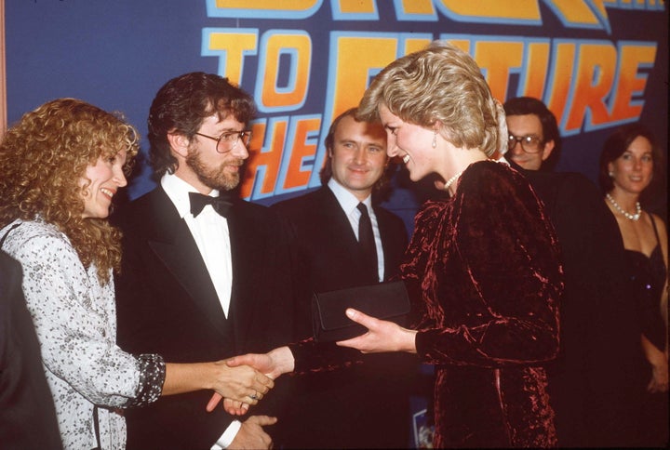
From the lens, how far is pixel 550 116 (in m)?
4.04

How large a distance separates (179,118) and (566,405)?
198cm

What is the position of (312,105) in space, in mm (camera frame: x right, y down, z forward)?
(-134, -701, 3752)

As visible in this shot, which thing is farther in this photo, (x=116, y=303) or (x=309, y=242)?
(x=309, y=242)

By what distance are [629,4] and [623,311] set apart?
3371 millimetres

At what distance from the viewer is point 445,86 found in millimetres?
2148

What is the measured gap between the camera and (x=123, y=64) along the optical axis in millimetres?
3121

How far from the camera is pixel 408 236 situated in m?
3.67

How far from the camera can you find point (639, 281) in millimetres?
3996

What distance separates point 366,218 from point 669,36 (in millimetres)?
3568

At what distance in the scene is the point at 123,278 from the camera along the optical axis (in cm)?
248

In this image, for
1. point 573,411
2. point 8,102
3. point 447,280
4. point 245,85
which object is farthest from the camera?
point 245,85

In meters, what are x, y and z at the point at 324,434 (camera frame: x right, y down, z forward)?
(-0.05, 1.07, 3.26)

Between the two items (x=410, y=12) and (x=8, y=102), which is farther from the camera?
(x=410, y=12)

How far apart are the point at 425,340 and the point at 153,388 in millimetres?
979

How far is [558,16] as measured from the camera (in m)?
4.66

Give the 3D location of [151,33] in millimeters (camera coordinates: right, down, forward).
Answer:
(-911, -948, 3172)

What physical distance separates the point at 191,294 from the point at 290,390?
0.92 meters

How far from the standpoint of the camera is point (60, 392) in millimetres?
2207

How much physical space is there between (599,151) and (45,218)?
4.21 meters

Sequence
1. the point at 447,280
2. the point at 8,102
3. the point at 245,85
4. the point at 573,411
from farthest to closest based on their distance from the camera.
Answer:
1. the point at 245,85
2. the point at 8,102
3. the point at 573,411
4. the point at 447,280

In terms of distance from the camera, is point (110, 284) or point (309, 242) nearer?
point (110, 284)

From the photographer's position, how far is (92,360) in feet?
7.00
